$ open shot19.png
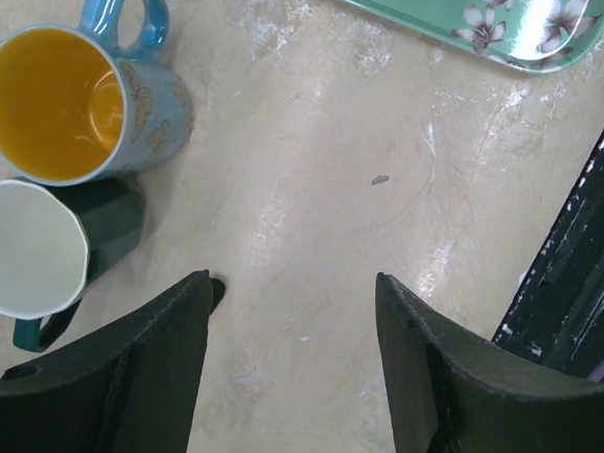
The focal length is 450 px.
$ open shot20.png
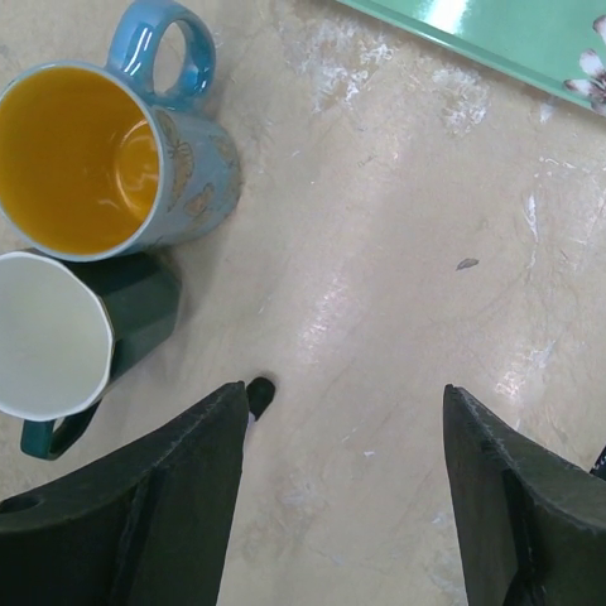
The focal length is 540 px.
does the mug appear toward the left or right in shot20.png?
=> left
